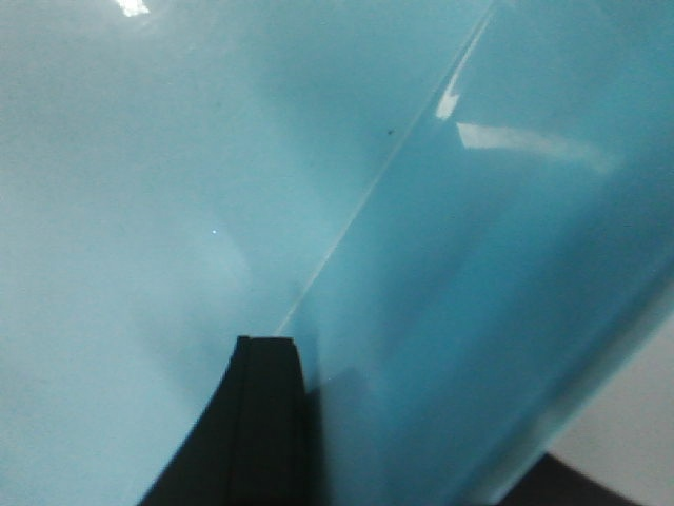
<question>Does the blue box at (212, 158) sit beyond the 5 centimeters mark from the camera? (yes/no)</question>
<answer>Yes.</answer>
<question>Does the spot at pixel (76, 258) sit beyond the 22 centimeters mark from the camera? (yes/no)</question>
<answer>No.</answer>
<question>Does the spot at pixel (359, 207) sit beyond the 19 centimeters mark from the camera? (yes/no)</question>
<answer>No.</answer>
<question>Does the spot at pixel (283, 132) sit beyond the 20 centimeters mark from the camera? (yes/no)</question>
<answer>No.</answer>
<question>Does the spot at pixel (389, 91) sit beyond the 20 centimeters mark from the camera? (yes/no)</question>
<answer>No.</answer>
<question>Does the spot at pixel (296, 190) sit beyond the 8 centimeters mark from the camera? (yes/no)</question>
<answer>Yes.</answer>
